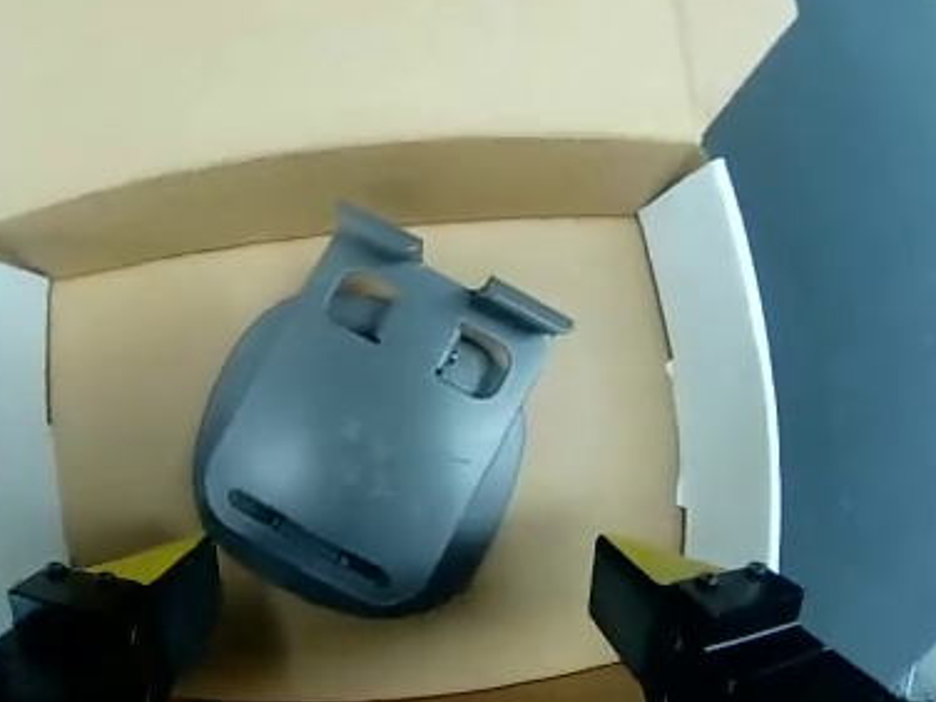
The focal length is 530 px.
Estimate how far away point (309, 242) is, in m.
0.146
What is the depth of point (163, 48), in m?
0.096
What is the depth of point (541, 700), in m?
0.126
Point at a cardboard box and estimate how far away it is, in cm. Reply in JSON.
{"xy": [200, 53], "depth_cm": 9.8}
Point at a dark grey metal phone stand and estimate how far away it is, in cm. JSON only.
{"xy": [362, 434], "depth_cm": 12.8}
